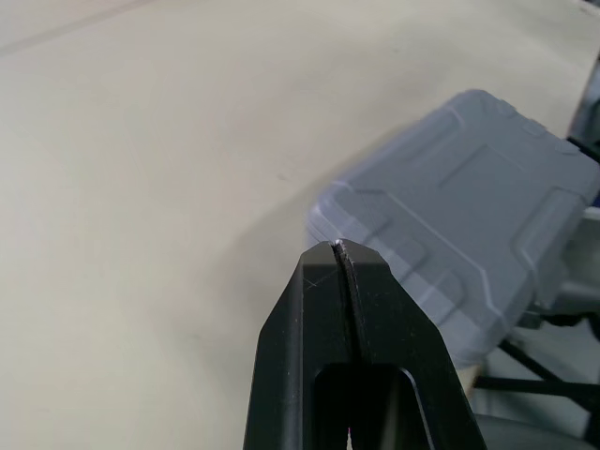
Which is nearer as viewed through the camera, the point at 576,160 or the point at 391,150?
the point at 391,150

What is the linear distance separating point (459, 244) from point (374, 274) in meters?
0.127

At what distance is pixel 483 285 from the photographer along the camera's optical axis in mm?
171

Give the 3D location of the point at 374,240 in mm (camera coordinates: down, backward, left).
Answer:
(8, -173, -35)

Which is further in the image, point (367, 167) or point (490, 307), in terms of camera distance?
point (367, 167)

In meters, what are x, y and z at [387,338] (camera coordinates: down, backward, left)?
(0.019, -0.060, -0.015)

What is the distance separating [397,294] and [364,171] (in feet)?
0.450

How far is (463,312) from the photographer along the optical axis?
0.161m

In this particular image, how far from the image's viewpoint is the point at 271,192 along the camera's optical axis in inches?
8.96

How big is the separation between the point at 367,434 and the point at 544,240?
0.606ft

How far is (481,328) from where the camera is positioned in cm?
15.8

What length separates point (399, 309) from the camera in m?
0.065

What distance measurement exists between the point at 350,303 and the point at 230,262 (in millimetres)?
141

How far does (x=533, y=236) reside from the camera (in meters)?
0.198

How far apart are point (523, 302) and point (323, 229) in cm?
10.3

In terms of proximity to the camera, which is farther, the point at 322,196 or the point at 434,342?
the point at 322,196

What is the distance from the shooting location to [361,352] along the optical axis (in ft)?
0.192

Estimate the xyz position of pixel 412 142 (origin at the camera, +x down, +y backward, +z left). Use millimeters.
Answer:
(-48, -224, -69)

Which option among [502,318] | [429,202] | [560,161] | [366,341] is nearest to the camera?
[366,341]

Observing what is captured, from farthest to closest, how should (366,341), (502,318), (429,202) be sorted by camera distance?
(429,202), (502,318), (366,341)

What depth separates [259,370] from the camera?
59 mm

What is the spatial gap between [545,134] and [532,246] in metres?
0.115

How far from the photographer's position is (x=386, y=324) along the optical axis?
0.205 feet
